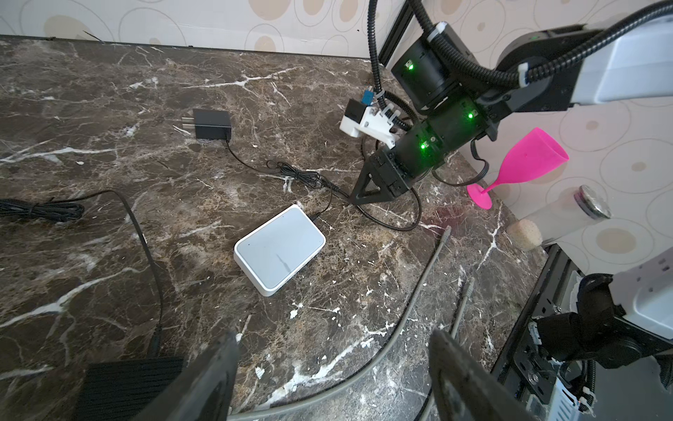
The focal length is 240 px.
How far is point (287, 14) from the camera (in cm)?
54.4
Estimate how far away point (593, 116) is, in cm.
50.2
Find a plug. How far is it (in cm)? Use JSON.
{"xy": [211, 121], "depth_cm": 34.4}
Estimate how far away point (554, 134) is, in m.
0.555
